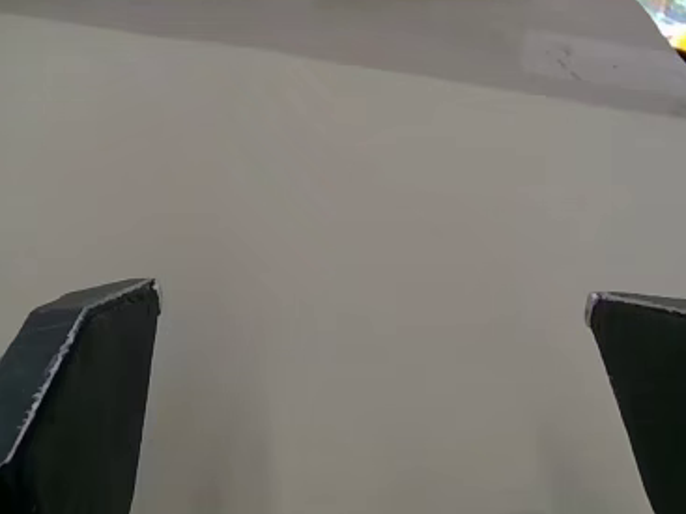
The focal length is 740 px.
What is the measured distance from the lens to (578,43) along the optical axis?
0.400 metres

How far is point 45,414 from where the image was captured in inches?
2.44

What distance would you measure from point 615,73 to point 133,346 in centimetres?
34.8

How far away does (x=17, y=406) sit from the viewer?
0.062 m

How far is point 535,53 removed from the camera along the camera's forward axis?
370mm

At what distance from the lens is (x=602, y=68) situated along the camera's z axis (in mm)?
380

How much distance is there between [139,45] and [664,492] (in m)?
0.234

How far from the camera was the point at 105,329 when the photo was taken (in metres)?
0.079

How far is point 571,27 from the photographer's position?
1.363ft

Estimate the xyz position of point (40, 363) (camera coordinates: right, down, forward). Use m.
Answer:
(-0.028, 0.010, 0.067)

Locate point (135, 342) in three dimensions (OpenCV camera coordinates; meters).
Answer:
(-0.025, 0.011, 0.090)

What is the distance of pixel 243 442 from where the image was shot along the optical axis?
13.9 cm

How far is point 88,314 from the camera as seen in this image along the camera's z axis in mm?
76

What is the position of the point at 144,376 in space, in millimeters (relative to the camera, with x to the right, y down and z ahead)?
(-26, 16, 95)
